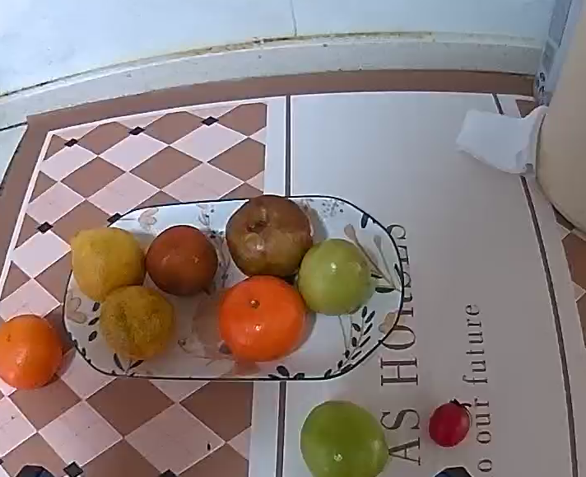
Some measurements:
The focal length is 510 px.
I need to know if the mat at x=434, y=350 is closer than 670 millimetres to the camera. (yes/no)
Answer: Yes
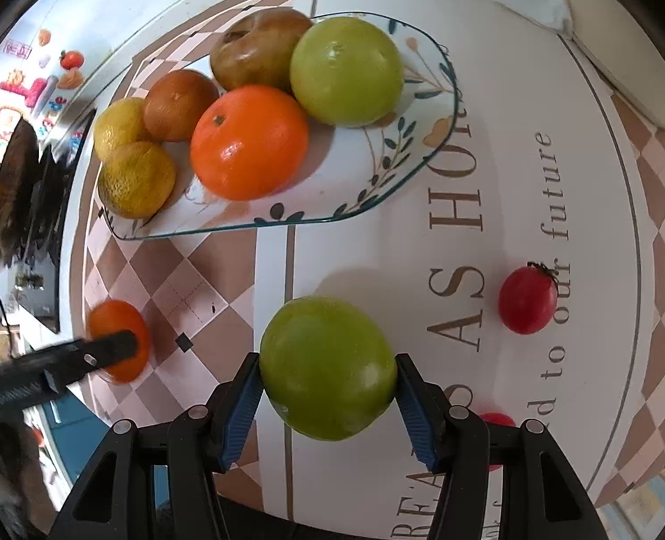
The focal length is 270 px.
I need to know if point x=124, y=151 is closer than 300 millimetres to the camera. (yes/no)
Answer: Yes
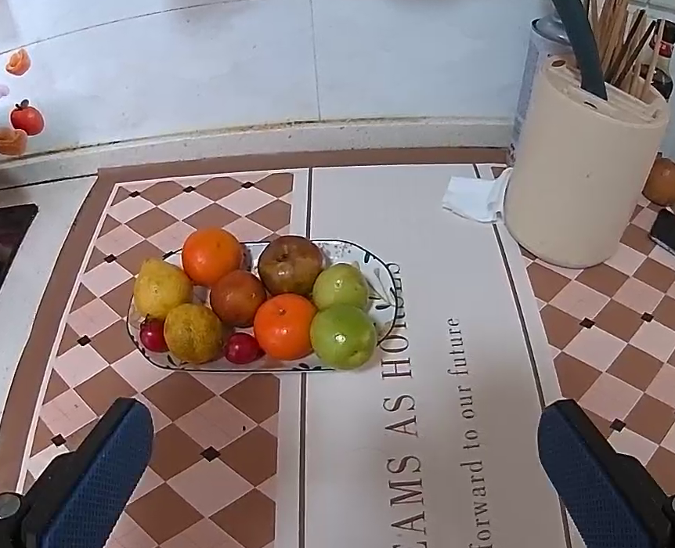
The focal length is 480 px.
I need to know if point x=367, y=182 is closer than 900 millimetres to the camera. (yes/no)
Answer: Yes
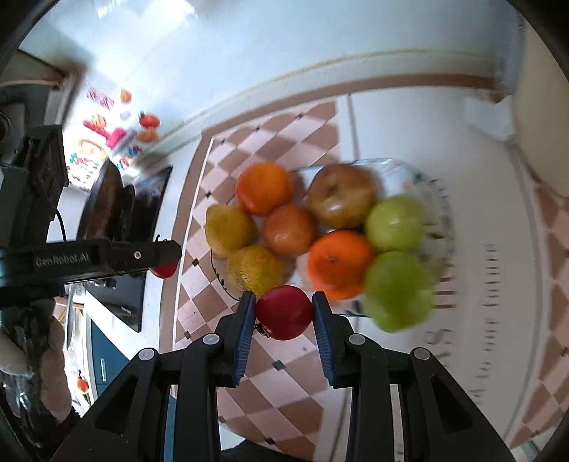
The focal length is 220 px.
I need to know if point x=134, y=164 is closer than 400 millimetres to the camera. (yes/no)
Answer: No
